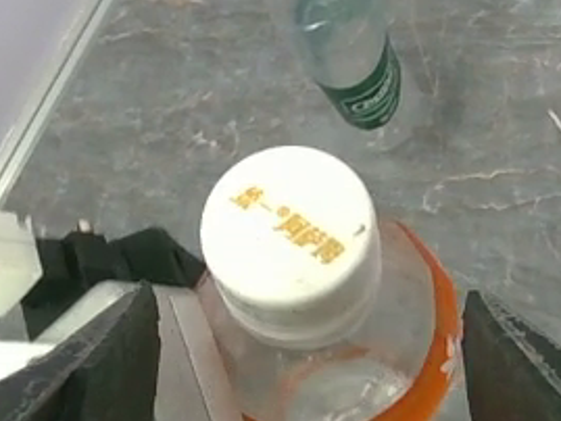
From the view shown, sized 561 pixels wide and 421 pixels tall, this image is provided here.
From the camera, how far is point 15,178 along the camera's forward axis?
639 mm

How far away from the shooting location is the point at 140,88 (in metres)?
0.627

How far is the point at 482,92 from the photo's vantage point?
53.8 centimetres

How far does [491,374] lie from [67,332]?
3.29 inches

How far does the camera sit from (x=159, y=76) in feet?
2.051

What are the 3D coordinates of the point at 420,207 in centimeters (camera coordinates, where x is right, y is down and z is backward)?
(9.2, -0.2, -52.8)

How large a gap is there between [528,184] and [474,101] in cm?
6.9

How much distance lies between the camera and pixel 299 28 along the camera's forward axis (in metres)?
0.403

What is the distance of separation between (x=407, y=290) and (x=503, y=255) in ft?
1.152

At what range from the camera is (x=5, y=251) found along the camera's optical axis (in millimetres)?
163

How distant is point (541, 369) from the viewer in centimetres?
10.2

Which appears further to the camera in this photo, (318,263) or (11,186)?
(11,186)

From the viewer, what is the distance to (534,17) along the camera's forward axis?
0.542 metres

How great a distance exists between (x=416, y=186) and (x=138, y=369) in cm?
41.6

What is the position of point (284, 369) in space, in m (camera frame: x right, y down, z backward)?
(0.001, 0.032, -0.162)

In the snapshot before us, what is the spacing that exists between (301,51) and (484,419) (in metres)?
0.314

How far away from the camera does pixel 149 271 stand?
0.227 m

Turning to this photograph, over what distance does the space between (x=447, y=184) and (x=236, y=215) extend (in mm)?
407

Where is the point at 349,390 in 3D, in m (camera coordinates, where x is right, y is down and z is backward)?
(0.014, 0.037, -0.166)
